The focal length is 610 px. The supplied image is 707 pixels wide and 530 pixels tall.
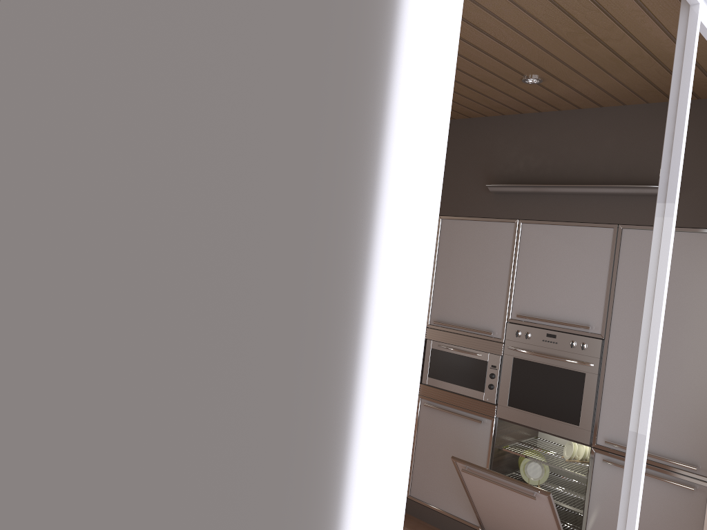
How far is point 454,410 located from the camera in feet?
13.1

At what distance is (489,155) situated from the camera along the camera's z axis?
3914 millimetres

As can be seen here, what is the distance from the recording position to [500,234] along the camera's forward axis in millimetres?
3836

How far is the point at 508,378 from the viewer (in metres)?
3.72

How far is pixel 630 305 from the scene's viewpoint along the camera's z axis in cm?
327

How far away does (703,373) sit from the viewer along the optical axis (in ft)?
9.89

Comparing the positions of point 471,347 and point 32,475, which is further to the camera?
point 471,347

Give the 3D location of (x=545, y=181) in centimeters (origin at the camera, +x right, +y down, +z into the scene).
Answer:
(114, -50, 364)

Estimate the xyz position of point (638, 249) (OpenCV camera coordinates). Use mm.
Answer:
(1517, -83, 3261)

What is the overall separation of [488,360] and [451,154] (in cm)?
139

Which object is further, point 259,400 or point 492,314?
point 492,314

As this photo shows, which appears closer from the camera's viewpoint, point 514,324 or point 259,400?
point 259,400

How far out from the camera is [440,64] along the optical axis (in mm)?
826

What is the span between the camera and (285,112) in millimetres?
608

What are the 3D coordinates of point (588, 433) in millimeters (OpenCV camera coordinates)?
(1294, 929, 3371)

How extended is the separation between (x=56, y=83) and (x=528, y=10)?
2169mm

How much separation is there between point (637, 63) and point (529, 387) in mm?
1880

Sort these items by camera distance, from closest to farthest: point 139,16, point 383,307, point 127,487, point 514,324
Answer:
point 139,16 → point 127,487 → point 383,307 → point 514,324

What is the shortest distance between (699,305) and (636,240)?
0.45 meters

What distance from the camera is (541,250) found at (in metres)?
3.64

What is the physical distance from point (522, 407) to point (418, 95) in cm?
322

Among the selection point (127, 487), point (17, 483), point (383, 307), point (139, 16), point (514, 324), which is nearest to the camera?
point (17, 483)

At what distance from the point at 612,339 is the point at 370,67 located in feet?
9.99
